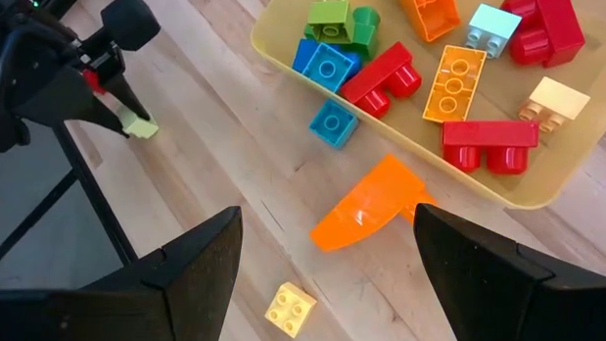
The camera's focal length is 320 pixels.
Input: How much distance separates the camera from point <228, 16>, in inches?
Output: ~14.5 inches
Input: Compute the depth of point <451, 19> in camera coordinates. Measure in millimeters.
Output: ~268 millimeters
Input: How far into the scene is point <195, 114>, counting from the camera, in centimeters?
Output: ~36.1 centimeters
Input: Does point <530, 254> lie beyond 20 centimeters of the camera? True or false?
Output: false
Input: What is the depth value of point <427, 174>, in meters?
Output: ~0.273 meters
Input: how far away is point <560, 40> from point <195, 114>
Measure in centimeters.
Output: ~33.5 centimeters
